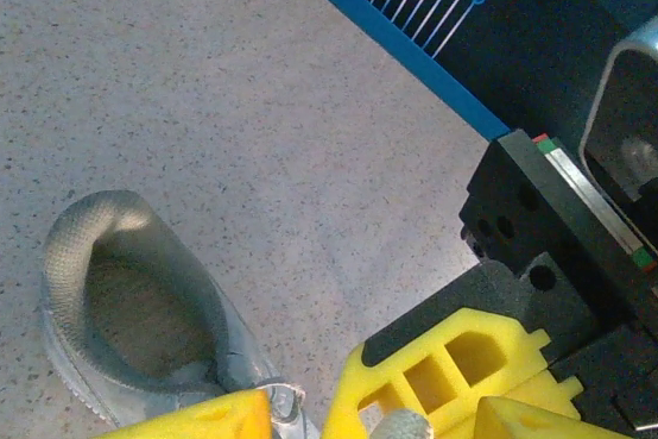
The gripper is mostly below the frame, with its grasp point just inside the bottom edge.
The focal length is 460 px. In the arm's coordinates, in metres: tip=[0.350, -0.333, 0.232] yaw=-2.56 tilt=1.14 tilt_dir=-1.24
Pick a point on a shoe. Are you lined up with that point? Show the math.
Shoe: at (109, 248)
Where the gripper would land, going straight down: (371, 421)
Offset right in the picture ≈ -0.073 m
Offset up in the picture ≈ 0.097 m
Picture right, in the arm's axes = (cos(yaw), sin(yaw)) = (cos(-2.56), sin(-2.56)) = (-0.836, -0.549)
Picture up, in the arm's axes = (-sin(yaw), cos(yaw)) = (0.549, -0.836)
Move = offset right * picture right + offset up * picture up = -0.073 * (-0.836, -0.549) + 0.097 * (0.549, -0.836) = (0.114, -0.041) m
Goal = tip + move = (0.350, -0.333) + (0.114, -0.041) = (0.464, -0.374) m
Length of the move = sqrt(0.114^2 + (-0.041)^2) = 0.121 m
Lined up (within 0.02 m)? 0.121 >= 0.02, so no
